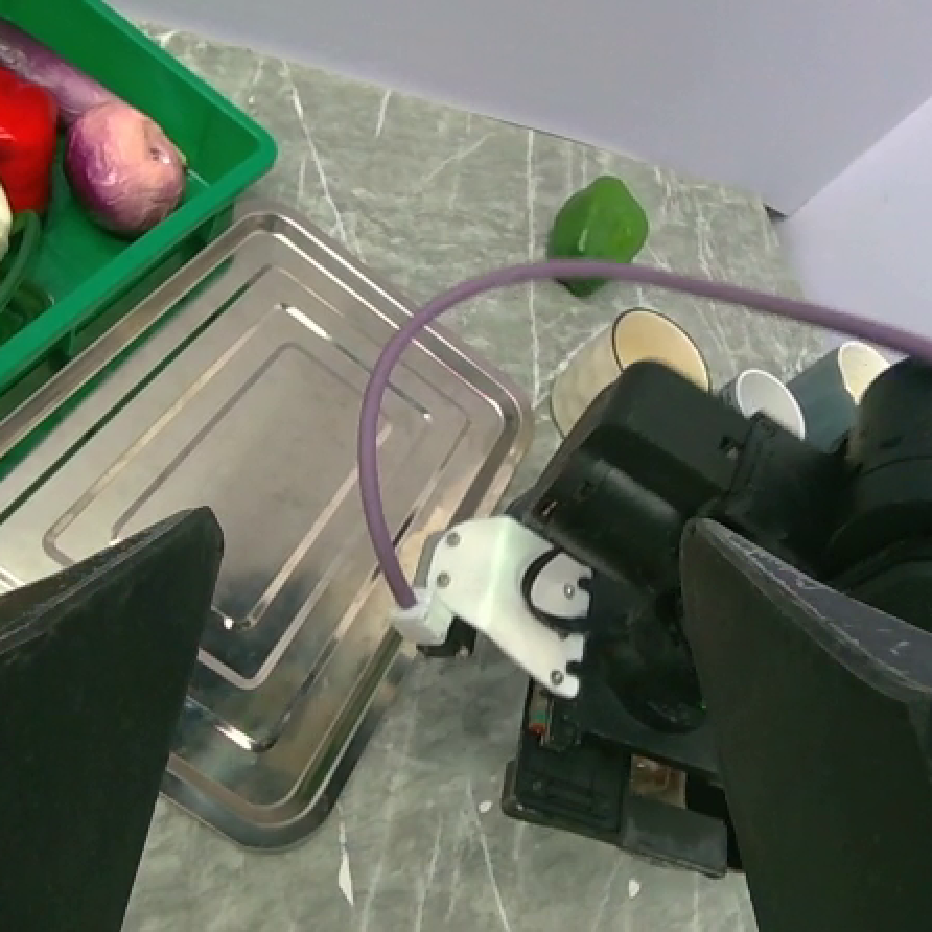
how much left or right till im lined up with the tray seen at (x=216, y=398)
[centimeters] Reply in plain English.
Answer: 15.5 cm to the left.
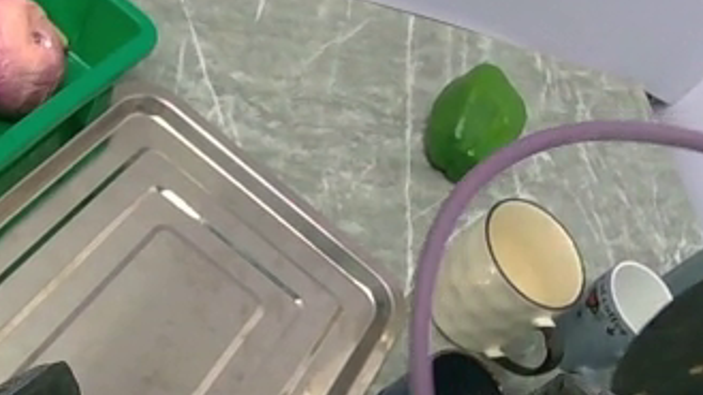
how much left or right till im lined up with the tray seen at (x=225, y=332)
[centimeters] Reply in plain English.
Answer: 7.2 cm to the left.
